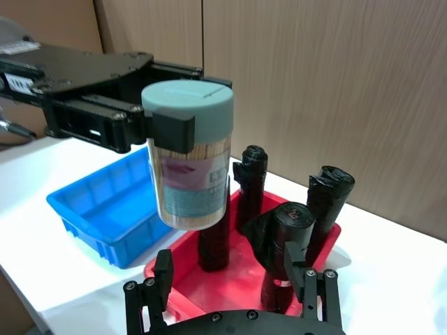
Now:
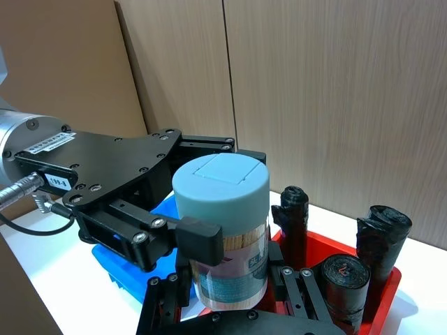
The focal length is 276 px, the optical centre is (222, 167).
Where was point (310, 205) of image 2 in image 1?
[268, 170]
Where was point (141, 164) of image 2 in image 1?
[112, 71]
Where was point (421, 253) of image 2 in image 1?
[360, 217]
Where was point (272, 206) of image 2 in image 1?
[234, 163]
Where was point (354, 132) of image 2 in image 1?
[315, 103]
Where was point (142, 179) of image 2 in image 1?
[113, 84]
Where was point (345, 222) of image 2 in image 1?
[299, 189]
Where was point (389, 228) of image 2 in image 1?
[336, 184]
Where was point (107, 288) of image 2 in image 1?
[61, 237]
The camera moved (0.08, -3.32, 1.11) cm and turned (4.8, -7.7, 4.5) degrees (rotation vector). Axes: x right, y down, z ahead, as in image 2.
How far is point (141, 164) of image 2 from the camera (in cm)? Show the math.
Same point in image 1: (112, 71)
Lens distortion: small
Without the rotation = (112, 71) rotated by (-4.8, 7.7, -4.5) degrees = (149, 107)
Disparity in y = 107 - 164 = -57 px
Pixels from centre = 107 - 167 = -60 px
Depth = (focal length * move down - pixels from centre * move ahead) / disparity = (276 * (-3.32) - (-60) * 1.11) / (-57) = (-916.32 - (-66.6)) / (-57) = -849.72 / (-57) = 14.9 cm
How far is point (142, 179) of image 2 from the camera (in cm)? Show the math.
Same point in image 1: (113, 84)
Lens distortion: small
Without the rotation = (113, 84) rotated by (-4.8, 7.7, -4.5) degrees = (151, 118)
Disparity in y = 118 - 179 = -61 px
Pixels from centre = 118 - 167 = -49 px
Depth = (focal length * move down - pixels from centre * move ahead) / disparity = (276 * (-3.32) - (-49) * 1.11) / (-61) = (-916.32 - (-54.39)) / (-61) = -861.93 / (-61) = 14.1 cm
